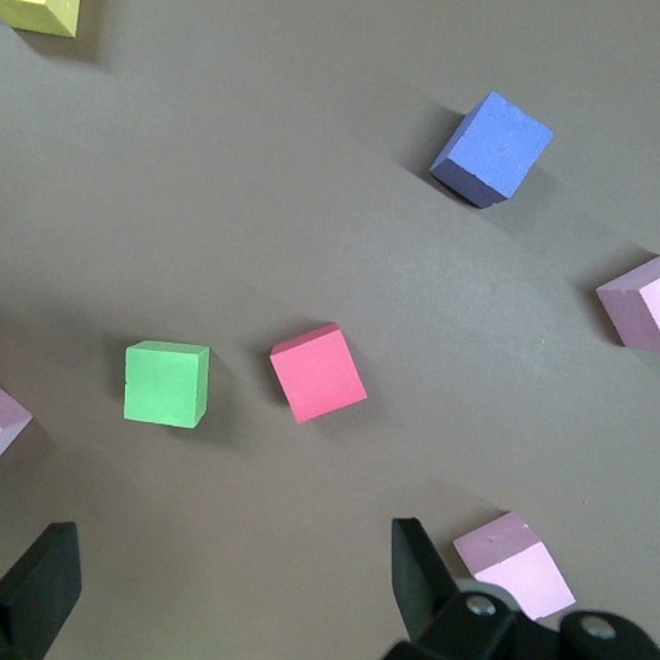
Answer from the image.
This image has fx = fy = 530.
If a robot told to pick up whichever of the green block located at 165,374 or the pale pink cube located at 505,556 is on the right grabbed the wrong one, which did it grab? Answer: the green block
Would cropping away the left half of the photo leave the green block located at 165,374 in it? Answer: no
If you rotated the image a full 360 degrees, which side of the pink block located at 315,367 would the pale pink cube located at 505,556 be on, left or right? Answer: right
